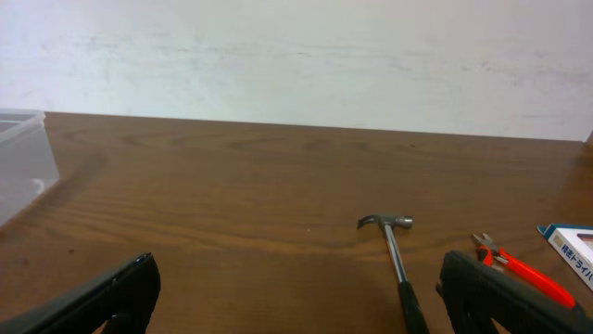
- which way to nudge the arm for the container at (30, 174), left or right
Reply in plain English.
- Relative to the end effector, the container at (30, 174) falls on the left.
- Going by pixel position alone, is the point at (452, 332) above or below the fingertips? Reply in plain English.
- The point at (452, 332) appears below the fingertips in the 2D image.
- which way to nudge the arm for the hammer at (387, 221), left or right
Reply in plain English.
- Relative to the end effector, the hammer at (387, 221) falls on the right.
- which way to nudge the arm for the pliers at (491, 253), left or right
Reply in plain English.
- Relative to the end effector, the pliers at (491, 253) falls on the right.
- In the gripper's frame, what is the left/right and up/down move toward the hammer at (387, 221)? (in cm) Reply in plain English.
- The alignment correction needed for the hammer at (387, 221) in the end effector's frame is 11.1 cm right and 13.8 cm down.
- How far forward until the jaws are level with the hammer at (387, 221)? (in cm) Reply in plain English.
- Measured along the approach axis, the fingertips are short of the hammer at (387, 221) by 22.8 cm.
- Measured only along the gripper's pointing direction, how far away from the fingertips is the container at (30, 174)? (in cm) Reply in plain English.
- Moving straight along its axis, the tool tip reaches the level of the container at (30, 174) after 24.9 cm.
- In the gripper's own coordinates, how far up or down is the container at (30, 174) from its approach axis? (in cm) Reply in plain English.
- The up/down offset of the container at (30, 174) from the tool axis, in the end effector's frame, is 8.9 cm down.
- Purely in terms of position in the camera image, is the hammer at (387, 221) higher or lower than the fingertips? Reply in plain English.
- The hammer at (387, 221) is higher in the camera image.
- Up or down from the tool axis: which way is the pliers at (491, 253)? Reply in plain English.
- In the gripper's own frame, the vertical direction toward the pliers at (491, 253) is down.
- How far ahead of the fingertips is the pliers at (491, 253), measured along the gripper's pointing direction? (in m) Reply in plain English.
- The remaining forward travel before the fingers are even with the pliers at (491, 253) is 0.177 m.
